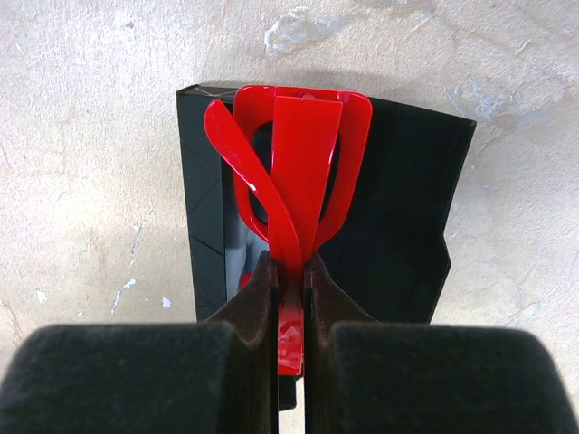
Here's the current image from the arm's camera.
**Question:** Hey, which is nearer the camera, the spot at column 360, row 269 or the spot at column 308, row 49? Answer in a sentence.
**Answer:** Weighing the spot at column 360, row 269 against the spot at column 308, row 49 for camera distance, the nearer is the spot at column 308, row 49.

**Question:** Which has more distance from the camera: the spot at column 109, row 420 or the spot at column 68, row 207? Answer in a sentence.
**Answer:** Of the spot at column 68, row 207 and the spot at column 109, row 420, the one farther from the camera is the spot at column 68, row 207.

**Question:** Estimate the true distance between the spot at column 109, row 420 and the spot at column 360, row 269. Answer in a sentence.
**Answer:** The straight-line distance between the spot at column 109, row 420 and the spot at column 360, row 269 is 13.5 centimeters.

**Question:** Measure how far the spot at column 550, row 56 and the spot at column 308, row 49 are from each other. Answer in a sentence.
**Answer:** The segment joining the spot at column 550, row 56 and the spot at column 308, row 49 has a length of 9.3 centimeters.

